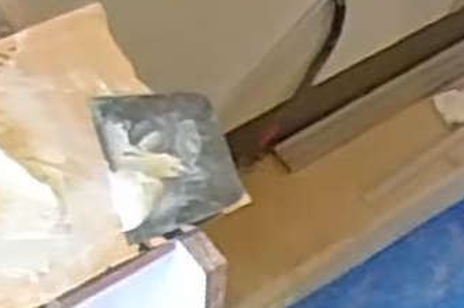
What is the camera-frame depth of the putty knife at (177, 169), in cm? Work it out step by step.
Edges: (121, 95), (169, 238)
Real size across the view ≈ 11.5 cm
Size in pixels = √((169 − 121)² + (238 − 95)²) = 151 px
Focal length ≈ 1010 px
Distance from the camera = focal length × real size ÷ size in pixels = 1010 × 11.5 ÷ 151 = 76.9 cm
